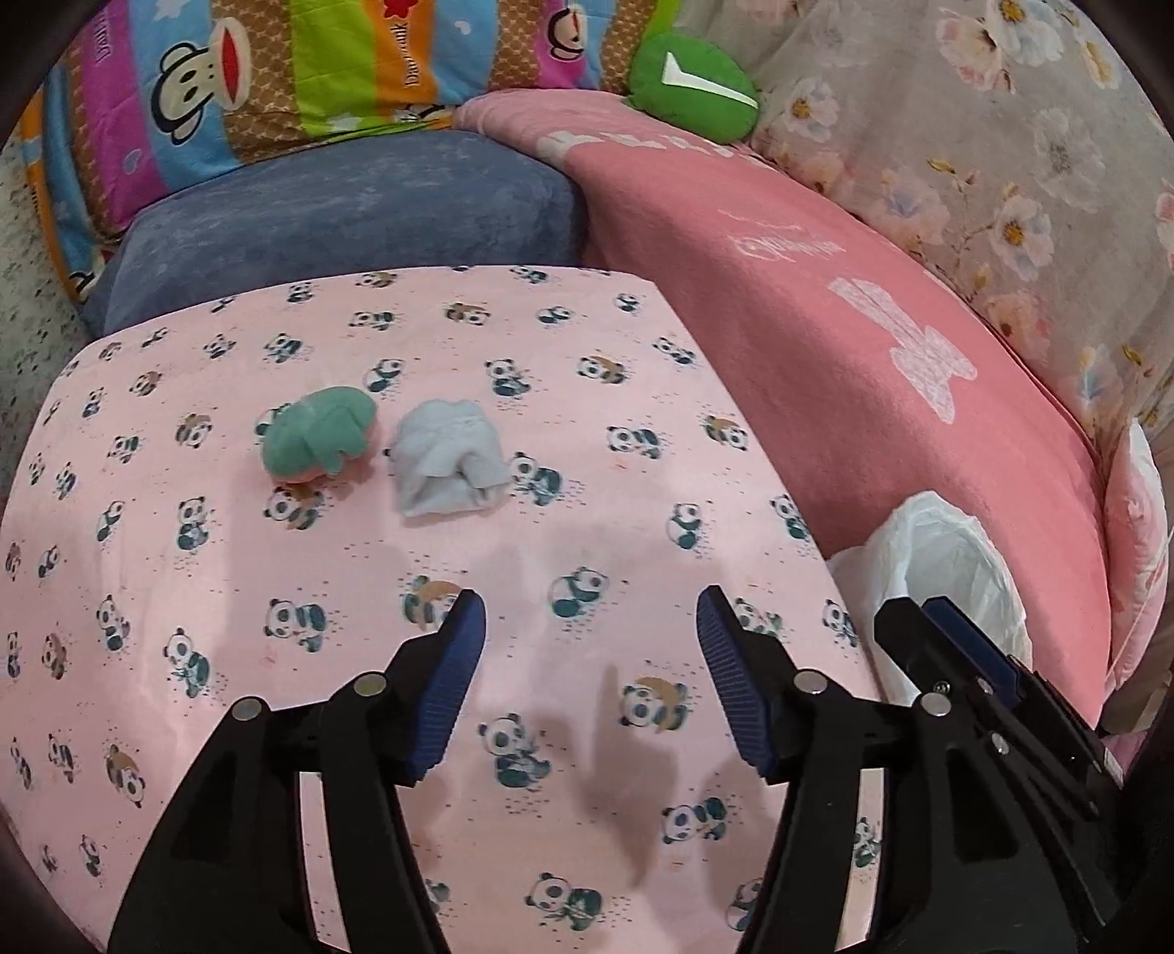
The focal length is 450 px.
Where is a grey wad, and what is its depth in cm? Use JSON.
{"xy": [447, 466], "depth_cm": 20.7}
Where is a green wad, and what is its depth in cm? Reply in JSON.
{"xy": [318, 434], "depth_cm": 20.4}
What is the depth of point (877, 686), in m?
0.23
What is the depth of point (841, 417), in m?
0.42
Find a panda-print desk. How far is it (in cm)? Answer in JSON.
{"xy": [219, 557], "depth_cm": 18.5}
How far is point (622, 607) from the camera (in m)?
0.23
